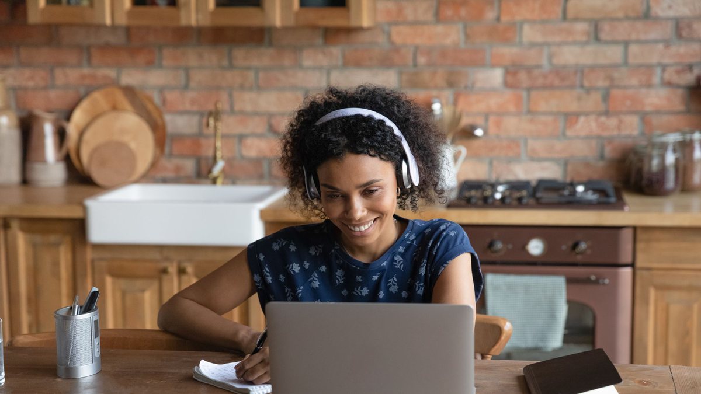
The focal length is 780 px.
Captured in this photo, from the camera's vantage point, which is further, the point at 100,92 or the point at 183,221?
the point at 100,92

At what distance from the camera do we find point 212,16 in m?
2.80

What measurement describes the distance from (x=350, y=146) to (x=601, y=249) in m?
1.30

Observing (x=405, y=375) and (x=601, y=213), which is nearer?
(x=405, y=375)

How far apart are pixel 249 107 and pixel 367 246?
1652 mm

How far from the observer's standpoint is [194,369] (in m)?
1.33

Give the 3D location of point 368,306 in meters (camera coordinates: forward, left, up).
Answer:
(1.01, -0.02, -0.14)

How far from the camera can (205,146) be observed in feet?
10.5

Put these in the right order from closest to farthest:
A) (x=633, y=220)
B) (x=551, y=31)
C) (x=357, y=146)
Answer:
(x=357, y=146) < (x=633, y=220) < (x=551, y=31)

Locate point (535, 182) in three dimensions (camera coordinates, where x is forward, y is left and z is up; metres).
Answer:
(3.01, -0.72, 0.06)

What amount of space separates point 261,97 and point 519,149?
3.43 feet

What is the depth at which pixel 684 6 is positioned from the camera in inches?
112

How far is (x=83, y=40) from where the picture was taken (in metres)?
3.18

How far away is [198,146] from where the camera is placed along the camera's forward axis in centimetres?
319

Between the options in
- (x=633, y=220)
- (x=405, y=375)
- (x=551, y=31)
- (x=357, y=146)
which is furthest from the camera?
(x=551, y=31)

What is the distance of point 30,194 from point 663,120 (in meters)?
2.41

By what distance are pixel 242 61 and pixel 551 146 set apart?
127cm

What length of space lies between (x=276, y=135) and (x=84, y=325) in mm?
1890

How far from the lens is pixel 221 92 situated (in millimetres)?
3145

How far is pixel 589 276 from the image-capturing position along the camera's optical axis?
8.07ft

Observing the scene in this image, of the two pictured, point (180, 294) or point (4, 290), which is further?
point (4, 290)

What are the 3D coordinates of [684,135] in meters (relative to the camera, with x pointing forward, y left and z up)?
(2.81, -1.21, 0.22)

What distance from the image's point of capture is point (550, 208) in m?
2.51
